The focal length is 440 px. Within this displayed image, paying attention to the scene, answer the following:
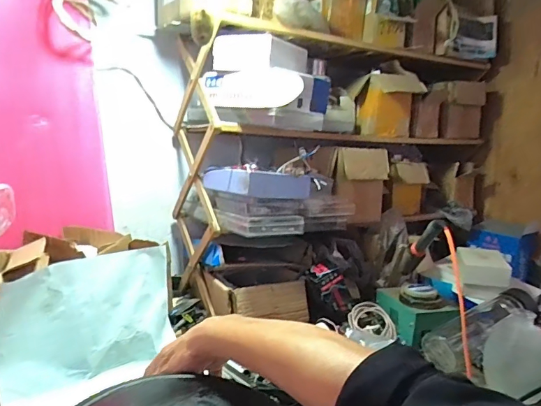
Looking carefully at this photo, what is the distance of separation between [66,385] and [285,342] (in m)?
0.37

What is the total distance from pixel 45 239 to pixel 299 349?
53.7 centimetres

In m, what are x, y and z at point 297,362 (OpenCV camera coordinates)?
(0.023, 0.139, 0.381)

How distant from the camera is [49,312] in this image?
589mm

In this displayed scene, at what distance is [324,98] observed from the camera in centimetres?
76.6

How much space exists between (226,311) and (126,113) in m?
0.46

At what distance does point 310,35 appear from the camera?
0.84 meters

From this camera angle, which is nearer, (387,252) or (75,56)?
(75,56)

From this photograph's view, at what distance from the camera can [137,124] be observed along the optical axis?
0.93 meters

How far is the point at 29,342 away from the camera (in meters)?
0.57

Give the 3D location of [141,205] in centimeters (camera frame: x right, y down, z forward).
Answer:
(-28.2, 0.6, 95.3)

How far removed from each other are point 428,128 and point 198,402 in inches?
31.50

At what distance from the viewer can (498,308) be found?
751 mm

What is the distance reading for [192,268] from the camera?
34.64 inches

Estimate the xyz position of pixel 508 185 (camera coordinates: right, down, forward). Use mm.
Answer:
(586, -43, 1075)

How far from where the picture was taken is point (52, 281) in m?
0.59

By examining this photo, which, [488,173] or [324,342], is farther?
[488,173]

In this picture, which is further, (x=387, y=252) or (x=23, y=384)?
(x=387, y=252)

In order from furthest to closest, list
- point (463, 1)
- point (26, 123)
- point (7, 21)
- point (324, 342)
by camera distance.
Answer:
point (463, 1)
point (26, 123)
point (7, 21)
point (324, 342)

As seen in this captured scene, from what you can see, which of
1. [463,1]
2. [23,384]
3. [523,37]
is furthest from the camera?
[463,1]

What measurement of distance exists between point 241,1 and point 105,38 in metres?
0.28

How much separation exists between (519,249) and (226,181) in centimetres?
68.7

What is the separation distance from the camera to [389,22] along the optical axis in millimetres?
889
